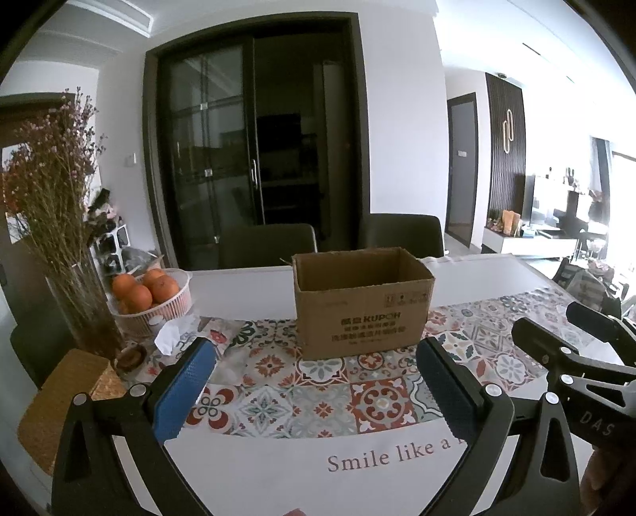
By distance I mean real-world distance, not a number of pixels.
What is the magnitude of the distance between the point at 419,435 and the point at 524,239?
9.493 feet

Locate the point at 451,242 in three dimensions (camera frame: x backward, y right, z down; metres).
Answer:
(-3.007, 1.891, -0.381)

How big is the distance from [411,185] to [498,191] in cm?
171.8

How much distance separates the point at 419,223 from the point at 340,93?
1181 mm

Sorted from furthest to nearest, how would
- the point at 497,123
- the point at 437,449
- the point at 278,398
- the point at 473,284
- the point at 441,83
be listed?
the point at 497,123 > the point at 441,83 > the point at 473,284 > the point at 278,398 > the point at 437,449

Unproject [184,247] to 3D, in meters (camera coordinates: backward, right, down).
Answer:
(-1.738, -1.040, -0.183)

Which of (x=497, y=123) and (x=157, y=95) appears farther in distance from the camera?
(x=497, y=123)

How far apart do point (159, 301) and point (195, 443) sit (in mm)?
346

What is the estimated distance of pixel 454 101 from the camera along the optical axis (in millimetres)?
2477

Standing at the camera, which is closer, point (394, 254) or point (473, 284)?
point (394, 254)

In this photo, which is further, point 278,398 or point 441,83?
point 441,83

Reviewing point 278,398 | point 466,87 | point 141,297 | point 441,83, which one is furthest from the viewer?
point 466,87

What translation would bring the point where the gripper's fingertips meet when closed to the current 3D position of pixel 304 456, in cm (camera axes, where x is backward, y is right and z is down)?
(-12.6, -1.5, 21.3)

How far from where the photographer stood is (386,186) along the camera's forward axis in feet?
4.881

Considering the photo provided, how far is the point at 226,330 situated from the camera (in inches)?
17.74

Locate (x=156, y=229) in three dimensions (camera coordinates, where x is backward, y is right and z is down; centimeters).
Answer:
(-154.4, -119.6, -30.5)

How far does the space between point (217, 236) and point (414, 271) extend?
160.3 centimetres

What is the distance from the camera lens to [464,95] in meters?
2.174

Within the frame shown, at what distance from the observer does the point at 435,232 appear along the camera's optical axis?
0.942 m

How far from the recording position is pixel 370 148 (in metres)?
1.377

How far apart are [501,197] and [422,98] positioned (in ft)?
6.042

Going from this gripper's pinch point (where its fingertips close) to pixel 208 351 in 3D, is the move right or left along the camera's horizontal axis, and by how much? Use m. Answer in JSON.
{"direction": "left", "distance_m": 0.051}

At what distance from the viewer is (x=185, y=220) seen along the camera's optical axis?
1.649 metres

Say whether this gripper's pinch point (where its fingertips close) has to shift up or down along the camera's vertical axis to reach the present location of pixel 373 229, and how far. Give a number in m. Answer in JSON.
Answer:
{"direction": "up", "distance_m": 0.201}

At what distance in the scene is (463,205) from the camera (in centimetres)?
314.6

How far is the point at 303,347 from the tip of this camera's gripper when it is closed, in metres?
0.293

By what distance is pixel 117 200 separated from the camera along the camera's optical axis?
4.616 feet
